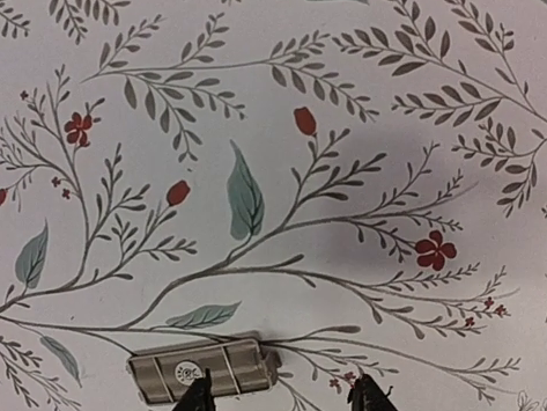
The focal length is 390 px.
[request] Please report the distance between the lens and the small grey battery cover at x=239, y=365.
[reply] 13.9 centimetres
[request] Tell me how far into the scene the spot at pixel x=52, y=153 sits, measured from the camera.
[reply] 13.8 centimetres
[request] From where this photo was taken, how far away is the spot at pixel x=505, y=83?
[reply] 12.0 centimetres
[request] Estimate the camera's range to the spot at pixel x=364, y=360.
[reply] 13.7 centimetres
